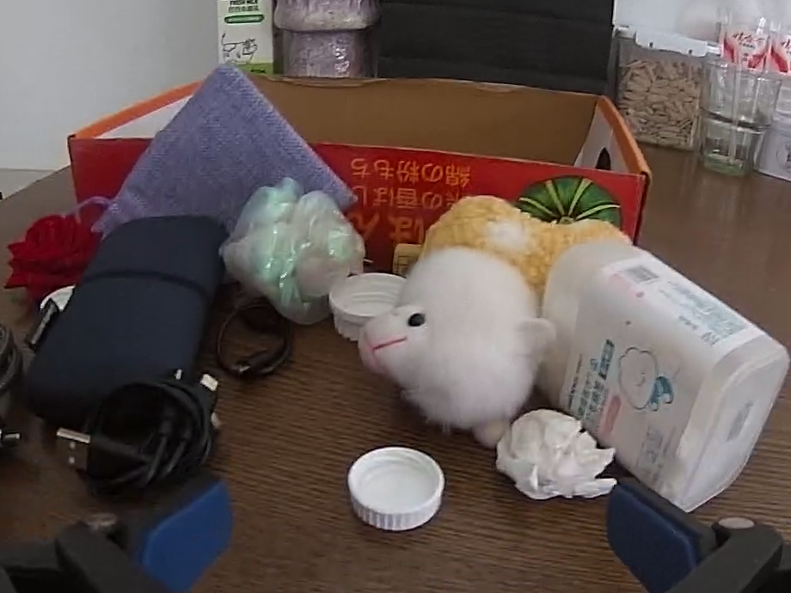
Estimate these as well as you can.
**Question:** Would the horizontal pixel coordinate of the centre be larger than that of the crumpled tissue seen at (551, 453)?
**Answer:** no

**Question:** If a slot were cut just big enough for the white cap seen at (396, 487) to pass through lying flat, could the tissue pack seen at (663, 367) also pass through it?
**Answer:** no

**Question:** Moving from the tissue pack seen at (663, 367) to the plush sheep seen at (465, 333), does the horizontal pixel coordinate increase?
**Answer:** no

**Question:** Were the crumpled tissue seen at (551, 453) swapped with the white cap seen at (396, 487), would the crumpled tissue seen at (551, 453) move toward the right side of the frame?
**Answer:** no

**Question:** If the tissue pack seen at (663, 367) were pushed toward the right edge of the photo, would it get horizontally farther from the plush sheep seen at (465, 333)?
**Answer:** yes

**Question:** Scrolling through this picture from its upper end, which of the white cap seen at (396, 487) or the plush sheep seen at (465, 333) do you come across first?
**Answer:** the plush sheep

